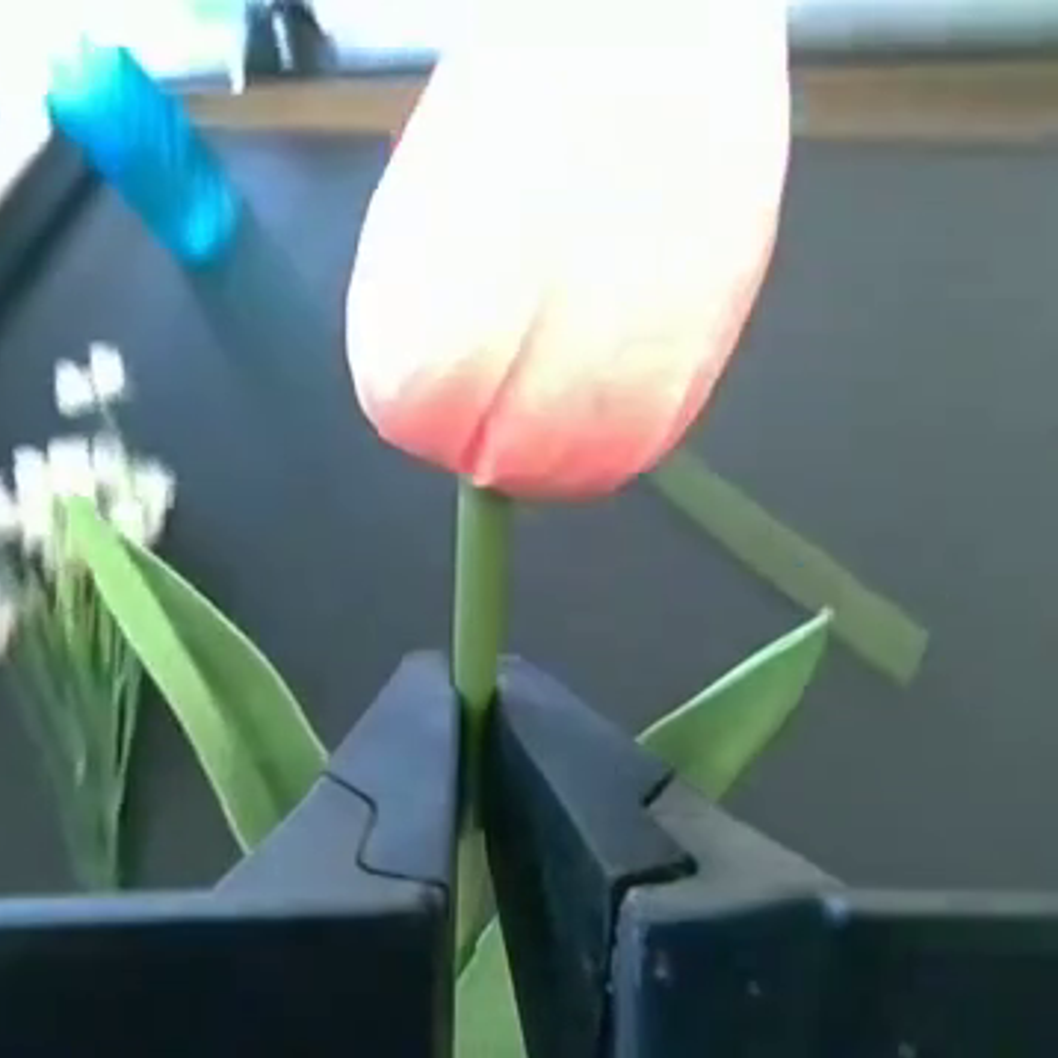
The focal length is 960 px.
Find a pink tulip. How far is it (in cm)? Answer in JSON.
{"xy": [571, 252], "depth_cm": 8.0}
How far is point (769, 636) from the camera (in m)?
0.305
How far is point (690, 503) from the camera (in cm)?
34.0
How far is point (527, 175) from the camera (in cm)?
7.9
